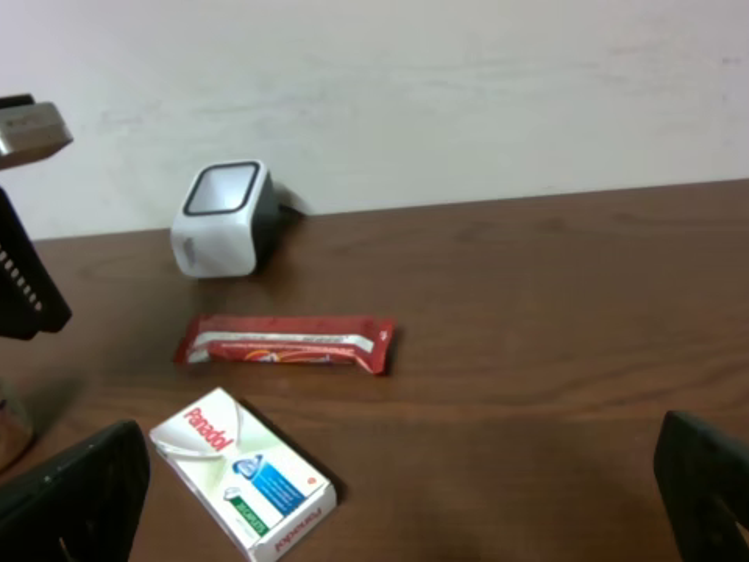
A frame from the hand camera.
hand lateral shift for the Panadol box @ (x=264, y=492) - 67mm left
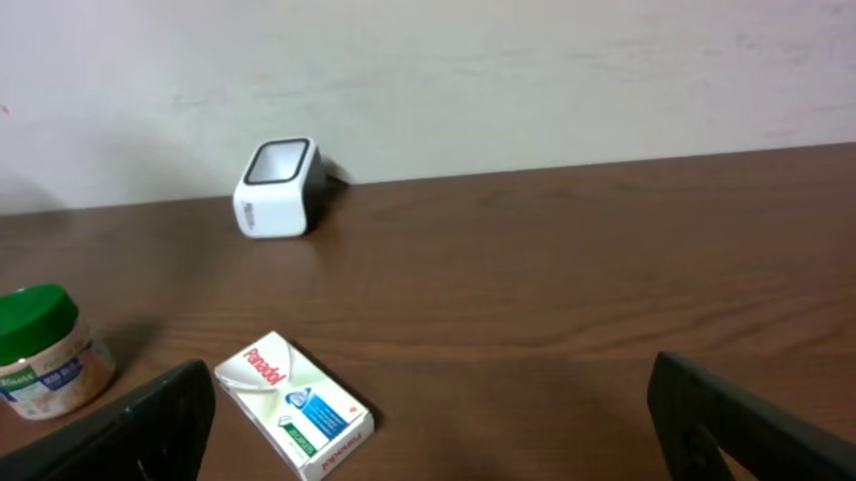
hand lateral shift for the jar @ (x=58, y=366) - 261mm left
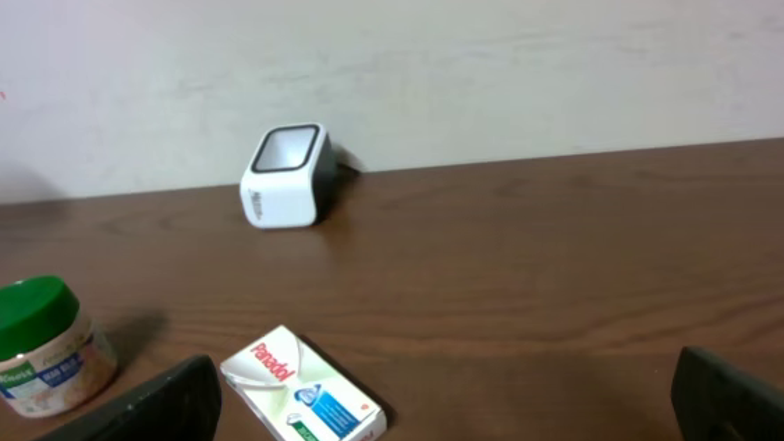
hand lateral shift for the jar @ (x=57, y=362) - 261mm left
